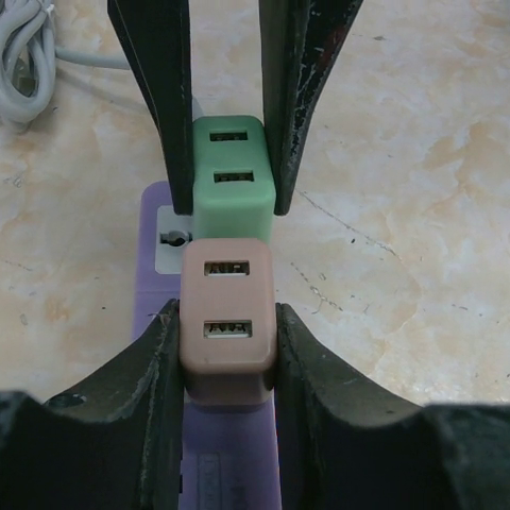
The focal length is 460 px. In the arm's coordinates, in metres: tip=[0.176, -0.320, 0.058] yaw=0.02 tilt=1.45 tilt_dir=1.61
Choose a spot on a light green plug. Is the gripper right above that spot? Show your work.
Light green plug: pixel (234, 191)
Where the gripper would land: (230, 314)
Offset right in the picture: about 0.004 m
Offset up in the picture: about 0.027 m
Picture right, in the arm's axes = (cos(yaw), sin(yaw)) = (cos(0.02), sin(0.02)) = (1.000, 0.020)
Picture up, in the arm's axes = (-sin(yaw), cos(yaw)) = (-0.020, 1.000)
Move = offset right * picture right + offset up * picture up = 0.004 * (1.000, 0.020) + 0.027 * (-0.020, 1.000) = (0.003, 0.027) m
Target = tip + move = (0.176, -0.320) + (0.003, 0.027) = (0.179, -0.293) m
Length of the move = sqrt(0.003^2 + 0.027^2) = 0.027 m
Lined up (within 0.02 m)? 0.027 >= 0.02, so no
